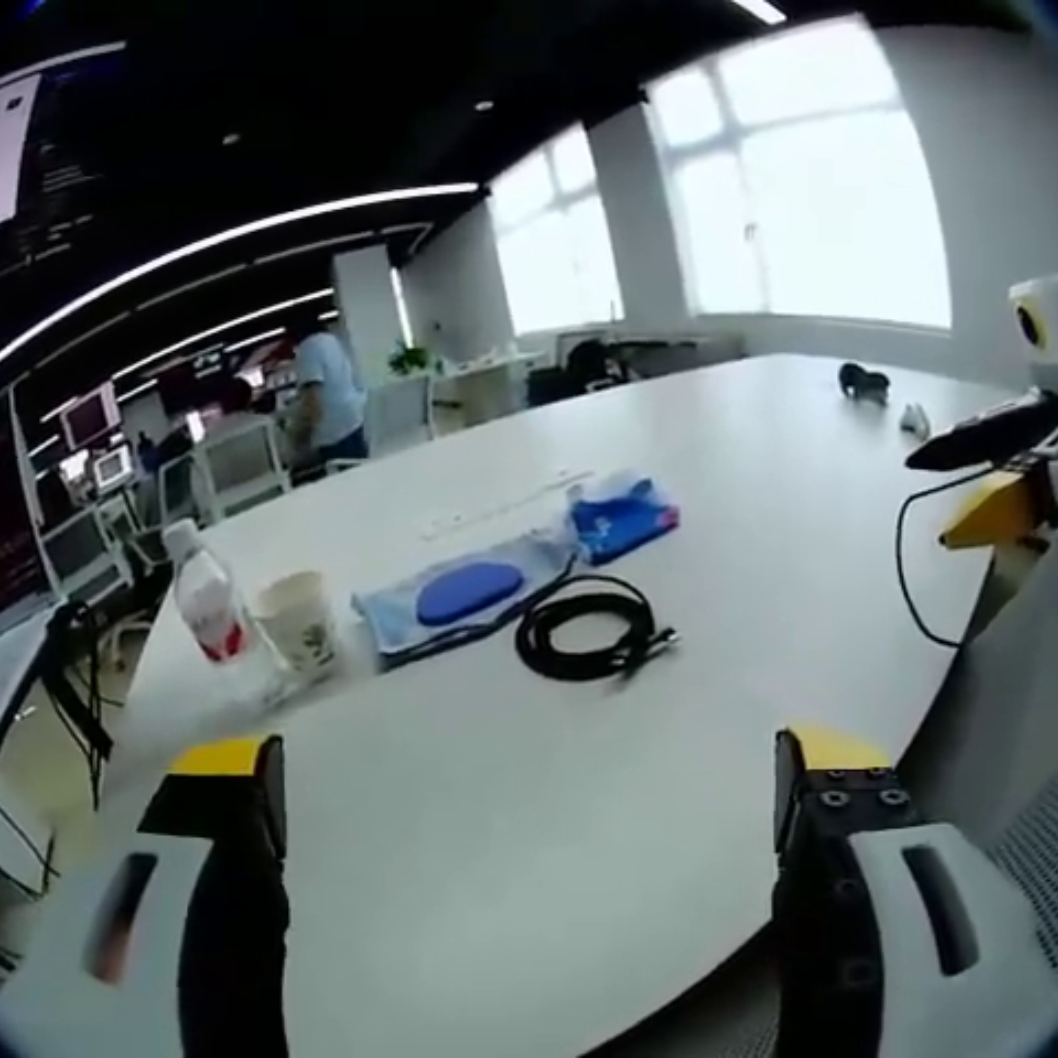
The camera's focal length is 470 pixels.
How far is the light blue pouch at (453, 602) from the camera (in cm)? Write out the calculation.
Real size ~ 20.4 cm
Edge pixels: (371, 631), (573, 561)
Size in pixels = sqrt((573 - 371)**2 + (631 - 561)**2) = 214 px
Depth = focal length * real size / size in pixels = 470 * 20.4 / 214 = 44.8 cm
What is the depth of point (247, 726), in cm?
34.0
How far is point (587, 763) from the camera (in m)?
0.264
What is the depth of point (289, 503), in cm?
97.4
